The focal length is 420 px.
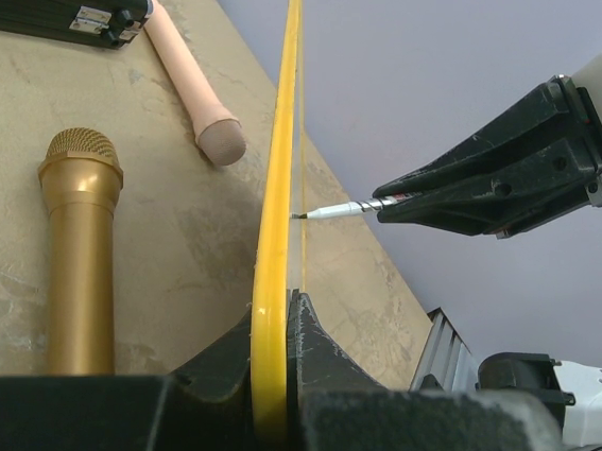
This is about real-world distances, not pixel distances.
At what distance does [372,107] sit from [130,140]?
44.0 cm

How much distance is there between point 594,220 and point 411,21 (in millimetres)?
404

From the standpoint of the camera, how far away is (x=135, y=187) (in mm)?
339

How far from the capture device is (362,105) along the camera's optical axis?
2.290 feet

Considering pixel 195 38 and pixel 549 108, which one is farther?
pixel 195 38

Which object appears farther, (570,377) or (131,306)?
(570,377)

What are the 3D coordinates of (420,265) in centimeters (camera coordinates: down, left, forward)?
(7.0, -20.8, 71.2)

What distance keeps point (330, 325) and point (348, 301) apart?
0.066 meters

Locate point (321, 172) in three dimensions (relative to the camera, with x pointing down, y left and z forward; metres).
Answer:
(-0.085, -0.032, 0.668)

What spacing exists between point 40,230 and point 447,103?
0.581m

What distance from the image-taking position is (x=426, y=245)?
701 millimetres

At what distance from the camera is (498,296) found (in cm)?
66.8

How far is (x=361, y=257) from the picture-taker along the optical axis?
0.604 meters

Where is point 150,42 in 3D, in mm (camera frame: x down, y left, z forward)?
(-211, 174, 483)

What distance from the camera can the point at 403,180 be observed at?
0.275 metres

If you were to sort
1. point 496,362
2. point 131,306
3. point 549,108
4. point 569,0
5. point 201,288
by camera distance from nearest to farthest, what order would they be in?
point 549,108 → point 131,306 → point 201,288 → point 496,362 → point 569,0

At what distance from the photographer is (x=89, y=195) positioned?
0.830 feet

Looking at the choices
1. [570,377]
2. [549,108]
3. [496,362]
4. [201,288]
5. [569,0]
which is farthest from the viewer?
[569,0]

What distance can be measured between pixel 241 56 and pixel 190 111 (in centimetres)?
28.6

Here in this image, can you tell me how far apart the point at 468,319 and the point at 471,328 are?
0.052 feet

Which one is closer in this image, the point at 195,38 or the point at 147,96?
the point at 147,96

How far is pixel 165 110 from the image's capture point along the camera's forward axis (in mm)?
430

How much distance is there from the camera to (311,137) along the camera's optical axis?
2.444 ft
